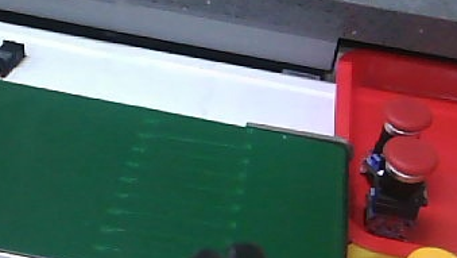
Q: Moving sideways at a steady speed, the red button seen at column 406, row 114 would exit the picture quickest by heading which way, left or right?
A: right
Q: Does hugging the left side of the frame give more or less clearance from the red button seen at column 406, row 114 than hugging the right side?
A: more
